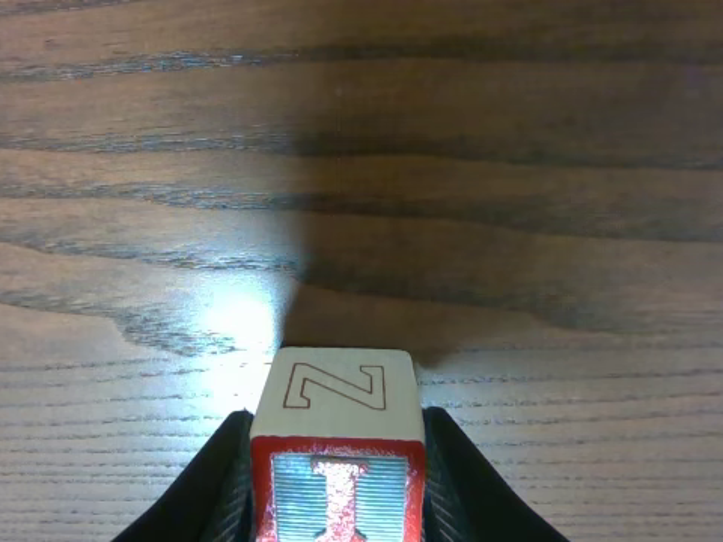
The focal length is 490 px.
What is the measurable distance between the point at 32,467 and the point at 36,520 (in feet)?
0.062

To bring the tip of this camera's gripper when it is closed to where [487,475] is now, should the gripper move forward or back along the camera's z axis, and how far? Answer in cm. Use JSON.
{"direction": "back", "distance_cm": 2.3}

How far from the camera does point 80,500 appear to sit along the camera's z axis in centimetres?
12.8

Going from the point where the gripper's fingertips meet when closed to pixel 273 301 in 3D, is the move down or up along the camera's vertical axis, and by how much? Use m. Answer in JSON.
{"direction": "up", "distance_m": 0.028}

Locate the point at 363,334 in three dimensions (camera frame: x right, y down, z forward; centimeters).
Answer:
(0.0, 1.4, 10.7)

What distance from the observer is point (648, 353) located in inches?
4.18

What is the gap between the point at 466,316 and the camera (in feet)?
0.345

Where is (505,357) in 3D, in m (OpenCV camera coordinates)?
(0.031, 0.019, 0.108)

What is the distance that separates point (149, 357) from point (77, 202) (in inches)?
1.52

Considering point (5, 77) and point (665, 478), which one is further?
point (665, 478)

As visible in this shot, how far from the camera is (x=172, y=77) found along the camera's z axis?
9.1 cm

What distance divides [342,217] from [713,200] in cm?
7.0

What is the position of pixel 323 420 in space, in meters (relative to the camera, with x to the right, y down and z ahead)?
(-0.007, 0.026, 0.084)

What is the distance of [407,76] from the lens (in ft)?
0.295

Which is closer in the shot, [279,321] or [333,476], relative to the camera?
[333,476]

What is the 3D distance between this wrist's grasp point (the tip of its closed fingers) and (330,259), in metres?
0.037

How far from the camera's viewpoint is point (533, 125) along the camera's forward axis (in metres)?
0.092

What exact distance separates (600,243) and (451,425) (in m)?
0.046

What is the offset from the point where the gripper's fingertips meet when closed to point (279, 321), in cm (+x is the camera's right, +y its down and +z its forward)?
(-1.2, -2.3, 1.3)

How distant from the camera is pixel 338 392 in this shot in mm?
92

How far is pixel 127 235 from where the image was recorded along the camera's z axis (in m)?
0.102

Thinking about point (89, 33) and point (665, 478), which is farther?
point (665, 478)

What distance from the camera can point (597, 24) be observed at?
0.086 m

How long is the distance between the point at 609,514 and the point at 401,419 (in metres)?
0.071

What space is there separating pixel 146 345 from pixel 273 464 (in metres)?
0.049
